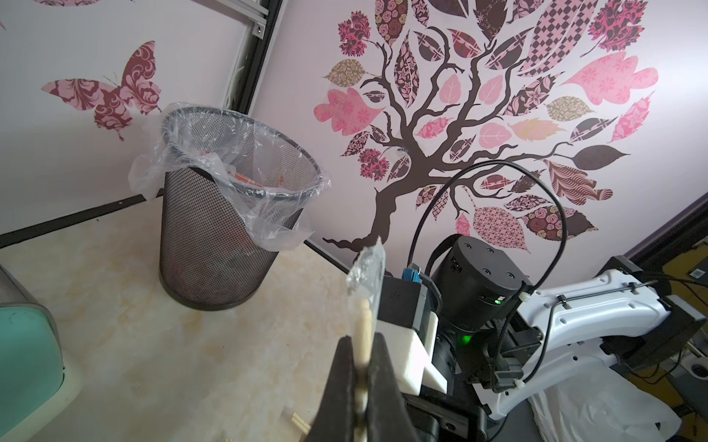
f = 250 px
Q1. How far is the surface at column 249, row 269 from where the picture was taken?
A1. 424mm.

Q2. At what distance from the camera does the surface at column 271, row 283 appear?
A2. 549mm.

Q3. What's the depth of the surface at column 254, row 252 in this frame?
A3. 404mm.

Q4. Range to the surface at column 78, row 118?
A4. 409mm.

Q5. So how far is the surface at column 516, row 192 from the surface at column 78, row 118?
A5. 882mm.

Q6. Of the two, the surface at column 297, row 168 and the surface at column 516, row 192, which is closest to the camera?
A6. The surface at column 297, row 168.

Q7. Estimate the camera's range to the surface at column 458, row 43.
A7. 545mm.

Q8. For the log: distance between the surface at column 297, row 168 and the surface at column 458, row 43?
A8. 436mm.

